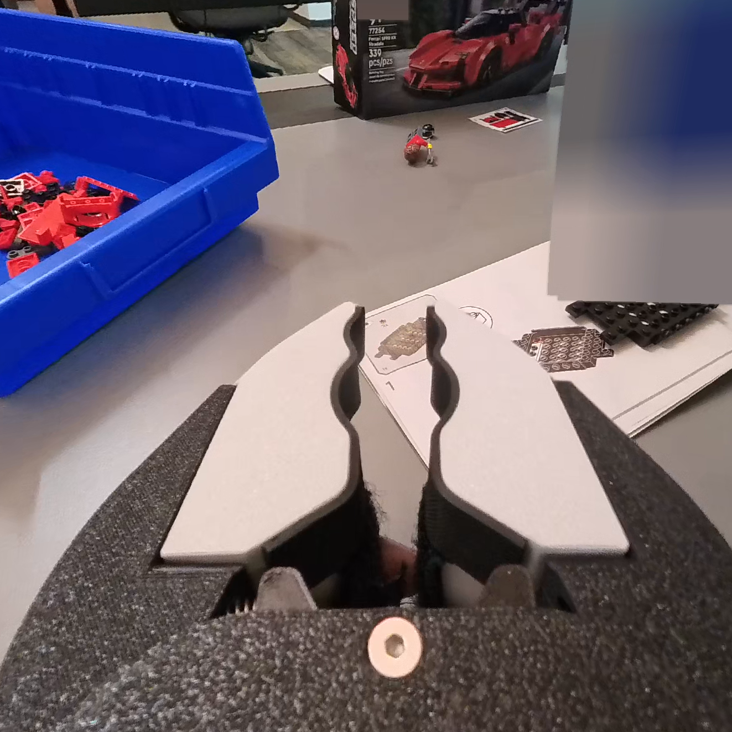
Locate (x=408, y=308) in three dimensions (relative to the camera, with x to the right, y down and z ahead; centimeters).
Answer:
(2.6, -3.5, 25.8)

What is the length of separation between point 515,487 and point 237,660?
0.148 ft

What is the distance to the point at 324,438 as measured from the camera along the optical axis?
84 millimetres

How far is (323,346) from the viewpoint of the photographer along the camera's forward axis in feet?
0.353

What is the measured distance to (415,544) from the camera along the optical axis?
0.555 ft

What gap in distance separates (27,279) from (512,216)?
296 mm

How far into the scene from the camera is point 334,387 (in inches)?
3.75

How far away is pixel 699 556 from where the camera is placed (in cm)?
6.1

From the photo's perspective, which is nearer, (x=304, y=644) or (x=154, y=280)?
(x=304, y=644)

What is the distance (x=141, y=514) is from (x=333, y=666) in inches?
1.56

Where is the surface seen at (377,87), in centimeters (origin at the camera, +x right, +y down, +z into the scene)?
(1.4, -29.7, 45.4)

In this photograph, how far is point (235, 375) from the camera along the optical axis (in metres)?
0.229

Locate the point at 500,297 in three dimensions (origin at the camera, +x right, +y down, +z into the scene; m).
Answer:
(0.081, -0.041, 0.259)

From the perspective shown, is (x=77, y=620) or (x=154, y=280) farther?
(x=154, y=280)

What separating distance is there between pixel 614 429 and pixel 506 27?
21.58 inches

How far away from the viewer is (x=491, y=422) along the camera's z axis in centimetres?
8.4

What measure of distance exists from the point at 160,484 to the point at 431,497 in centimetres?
4.5

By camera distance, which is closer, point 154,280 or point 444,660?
point 444,660

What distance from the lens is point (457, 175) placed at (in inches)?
14.90

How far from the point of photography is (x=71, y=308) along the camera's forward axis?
0.697 ft

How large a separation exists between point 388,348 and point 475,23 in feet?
1.382
